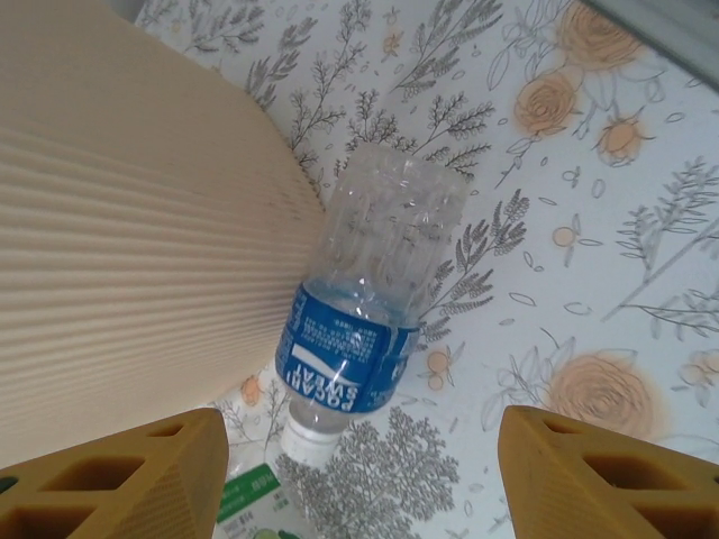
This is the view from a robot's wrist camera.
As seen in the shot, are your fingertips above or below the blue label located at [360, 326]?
The fingertips appear below the blue label located at [360, 326] in the shot.

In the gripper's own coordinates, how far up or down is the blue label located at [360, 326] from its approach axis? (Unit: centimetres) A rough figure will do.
It's 4 cm down in the gripper's frame.

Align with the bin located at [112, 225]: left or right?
The bin located at [112, 225]? left.

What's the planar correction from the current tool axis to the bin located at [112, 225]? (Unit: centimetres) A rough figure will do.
Go 8 cm left and 2 cm up.

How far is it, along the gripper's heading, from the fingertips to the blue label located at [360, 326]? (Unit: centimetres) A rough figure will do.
About 9 cm, forward only.

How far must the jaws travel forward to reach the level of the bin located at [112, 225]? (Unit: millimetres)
About 67 mm.

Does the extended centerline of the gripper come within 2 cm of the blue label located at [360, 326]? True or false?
False

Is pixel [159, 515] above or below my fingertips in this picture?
Pixel [159, 515] appears below the fingertips in the picture.

